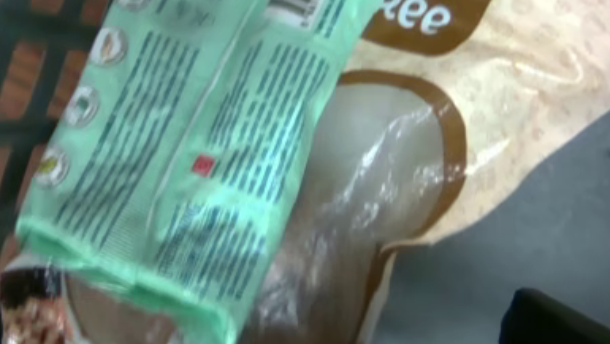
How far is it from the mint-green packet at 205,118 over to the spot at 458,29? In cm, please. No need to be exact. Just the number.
7
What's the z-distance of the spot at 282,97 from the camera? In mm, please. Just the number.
134
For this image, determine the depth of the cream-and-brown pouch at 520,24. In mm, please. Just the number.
144
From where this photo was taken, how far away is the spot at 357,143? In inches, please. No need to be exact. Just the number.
6
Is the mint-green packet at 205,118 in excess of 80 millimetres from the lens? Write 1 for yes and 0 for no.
1
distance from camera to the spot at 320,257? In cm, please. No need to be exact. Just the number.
15
